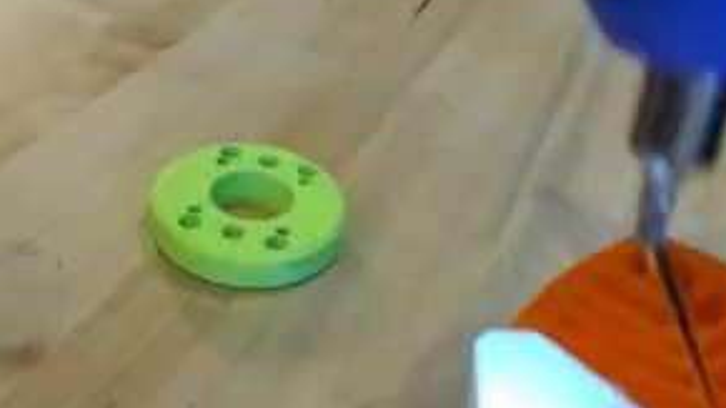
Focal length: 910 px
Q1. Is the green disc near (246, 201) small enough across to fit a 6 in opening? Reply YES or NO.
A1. YES

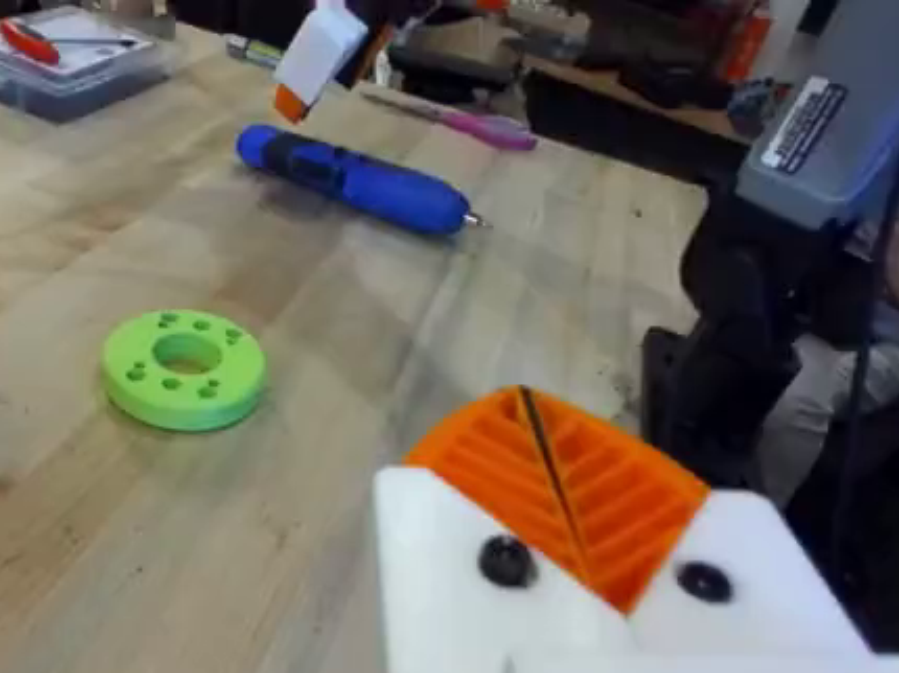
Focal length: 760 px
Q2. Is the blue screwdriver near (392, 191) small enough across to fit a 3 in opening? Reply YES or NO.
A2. YES

